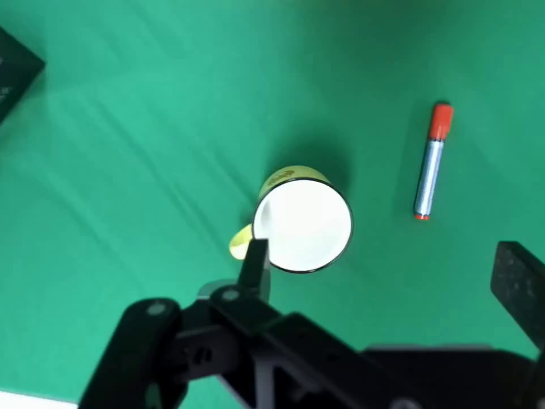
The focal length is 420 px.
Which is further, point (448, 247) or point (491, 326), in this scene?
point (491, 326)

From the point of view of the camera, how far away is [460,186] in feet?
1.54

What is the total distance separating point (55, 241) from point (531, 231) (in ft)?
1.83

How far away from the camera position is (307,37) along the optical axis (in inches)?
16.67

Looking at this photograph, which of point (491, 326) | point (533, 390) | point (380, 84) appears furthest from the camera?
point (491, 326)

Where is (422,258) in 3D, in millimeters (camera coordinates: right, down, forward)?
(183, 66, 497)

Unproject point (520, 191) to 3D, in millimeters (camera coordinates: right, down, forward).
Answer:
(295, -16, 474)

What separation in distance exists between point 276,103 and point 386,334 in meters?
0.32

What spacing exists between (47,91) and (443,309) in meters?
0.51

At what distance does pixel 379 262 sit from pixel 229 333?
16.34 inches

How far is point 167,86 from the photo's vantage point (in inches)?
17.11

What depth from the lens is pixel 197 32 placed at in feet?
1.38

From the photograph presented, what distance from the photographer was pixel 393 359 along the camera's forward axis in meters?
0.09

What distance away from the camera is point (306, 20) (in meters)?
0.42

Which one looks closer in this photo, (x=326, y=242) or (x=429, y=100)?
(x=326, y=242)

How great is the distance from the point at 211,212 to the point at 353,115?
0.19 m

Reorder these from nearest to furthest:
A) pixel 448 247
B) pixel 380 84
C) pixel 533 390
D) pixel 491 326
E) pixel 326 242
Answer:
pixel 533 390 < pixel 326 242 < pixel 380 84 < pixel 448 247 < pixel 491 326

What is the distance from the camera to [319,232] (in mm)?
420

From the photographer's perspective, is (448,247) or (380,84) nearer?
(380,84)

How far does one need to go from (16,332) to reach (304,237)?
0.36m

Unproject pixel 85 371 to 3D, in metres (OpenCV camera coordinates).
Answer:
(-0.230, 0.206, 0.534)

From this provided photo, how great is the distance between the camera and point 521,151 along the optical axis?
46.0 centimetres

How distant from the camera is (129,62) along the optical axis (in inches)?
16.83
